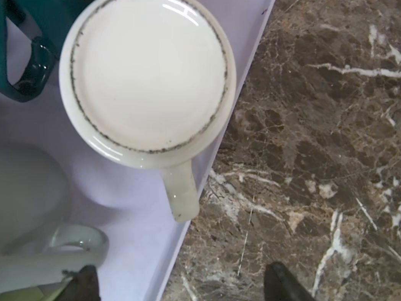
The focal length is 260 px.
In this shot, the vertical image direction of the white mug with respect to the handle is up.
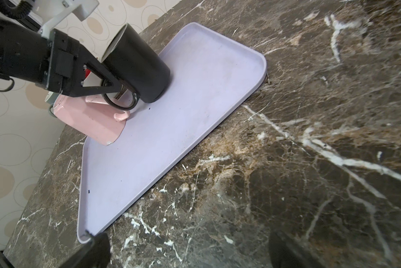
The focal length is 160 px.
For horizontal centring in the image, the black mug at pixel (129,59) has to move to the right.
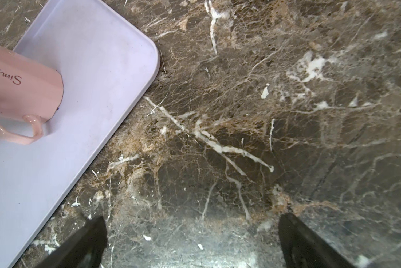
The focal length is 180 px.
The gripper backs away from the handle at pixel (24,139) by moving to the right.
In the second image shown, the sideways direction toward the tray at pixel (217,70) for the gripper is right.
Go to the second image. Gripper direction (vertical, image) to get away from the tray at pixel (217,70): down.
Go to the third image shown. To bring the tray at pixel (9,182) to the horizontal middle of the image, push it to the right.
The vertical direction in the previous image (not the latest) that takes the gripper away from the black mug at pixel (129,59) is down.
